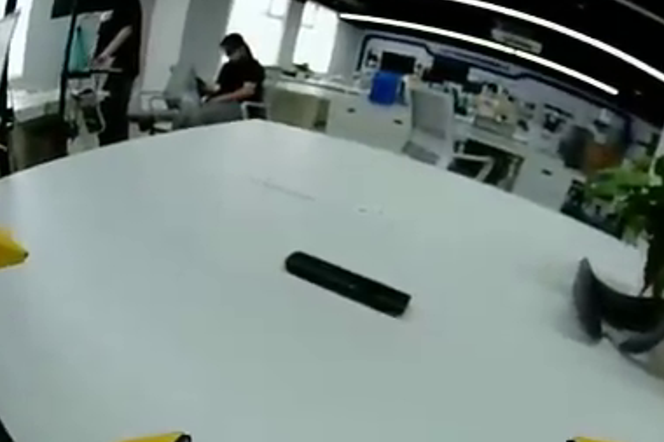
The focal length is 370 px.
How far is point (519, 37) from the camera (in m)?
4.440
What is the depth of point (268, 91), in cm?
266.1
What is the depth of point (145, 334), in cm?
27.5
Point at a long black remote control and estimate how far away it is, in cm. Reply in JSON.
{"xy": [313, 269], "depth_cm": 41.8}
